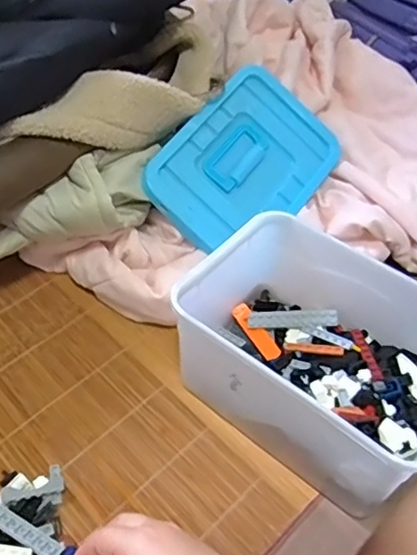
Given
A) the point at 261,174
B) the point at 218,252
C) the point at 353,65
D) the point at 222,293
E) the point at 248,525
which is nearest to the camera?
the point at 248,525

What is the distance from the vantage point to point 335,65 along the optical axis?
719 mm

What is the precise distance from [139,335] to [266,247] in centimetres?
14.8

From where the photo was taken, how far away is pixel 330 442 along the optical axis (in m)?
0.385

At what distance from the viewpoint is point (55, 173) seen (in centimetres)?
49.8

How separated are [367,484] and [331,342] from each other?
12.5 centimetres

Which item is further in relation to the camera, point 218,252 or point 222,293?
point 222,293

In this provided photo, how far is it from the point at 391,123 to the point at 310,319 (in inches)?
11.92

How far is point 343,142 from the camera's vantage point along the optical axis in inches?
25.67

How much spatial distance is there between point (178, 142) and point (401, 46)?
1.129 ft

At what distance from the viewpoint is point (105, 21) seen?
1.737 feet

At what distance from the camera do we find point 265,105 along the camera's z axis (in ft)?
2.048

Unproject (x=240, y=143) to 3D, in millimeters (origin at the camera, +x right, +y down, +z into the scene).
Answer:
(33, -143, 604)

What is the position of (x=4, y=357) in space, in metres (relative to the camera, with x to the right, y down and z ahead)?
(-0.192, 0.075, 0.509)

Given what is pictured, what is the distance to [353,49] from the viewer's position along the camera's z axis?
2.357 ft

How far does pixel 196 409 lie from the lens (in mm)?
488

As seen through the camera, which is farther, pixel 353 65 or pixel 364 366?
pixel 353 65

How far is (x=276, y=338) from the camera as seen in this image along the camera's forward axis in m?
0.515

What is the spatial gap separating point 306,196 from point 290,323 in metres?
0.170

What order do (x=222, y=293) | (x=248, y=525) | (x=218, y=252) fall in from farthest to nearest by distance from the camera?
(x=222, y=293), (x=218, y=252), (x=248, y=525)

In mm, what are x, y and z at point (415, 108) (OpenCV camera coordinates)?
(236, -194, 670)

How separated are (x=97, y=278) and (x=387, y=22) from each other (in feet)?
1.649

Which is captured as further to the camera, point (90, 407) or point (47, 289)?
point (47, 289)
